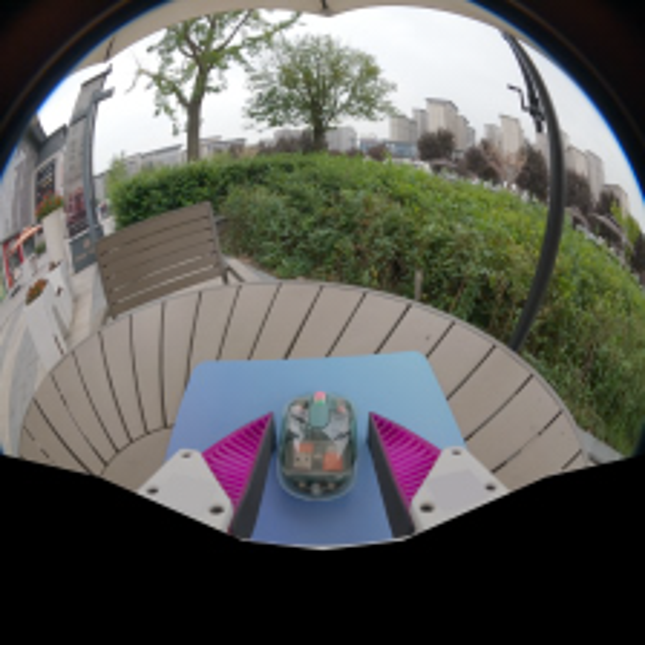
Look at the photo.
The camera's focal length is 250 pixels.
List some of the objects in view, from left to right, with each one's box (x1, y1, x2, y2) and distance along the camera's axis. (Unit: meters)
1. brown slatted chair: [95, 202, 230, 320]; 0.701 m
2. blue mouse pad: [167, 351, 464, 547]; 0.228 m

